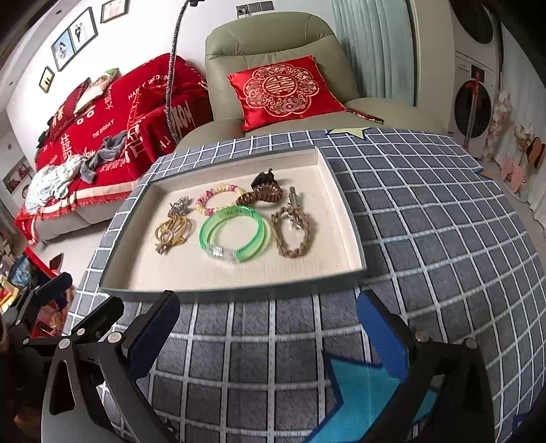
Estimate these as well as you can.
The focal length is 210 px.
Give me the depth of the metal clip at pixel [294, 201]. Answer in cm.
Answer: 24.8 centimetres
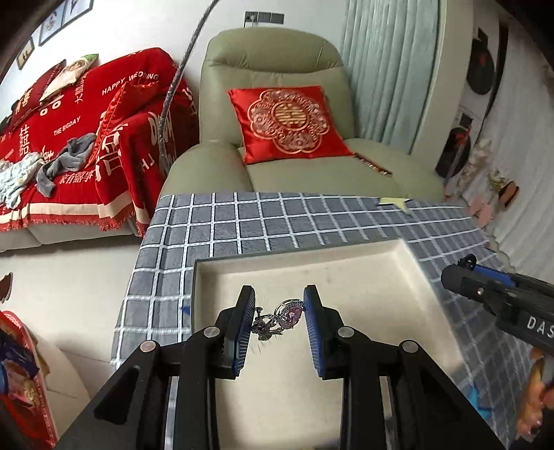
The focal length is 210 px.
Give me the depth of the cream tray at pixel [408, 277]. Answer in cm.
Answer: 27.0 centimetres
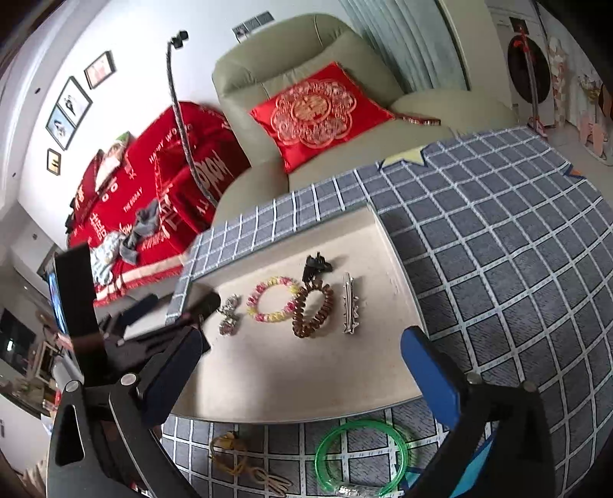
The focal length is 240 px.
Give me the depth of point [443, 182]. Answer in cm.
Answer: 26.4 centimetres
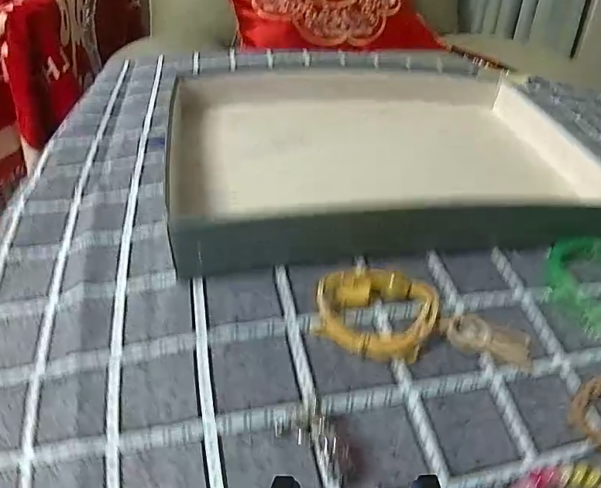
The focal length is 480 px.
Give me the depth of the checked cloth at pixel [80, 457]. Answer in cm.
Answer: 15.4 centimetres
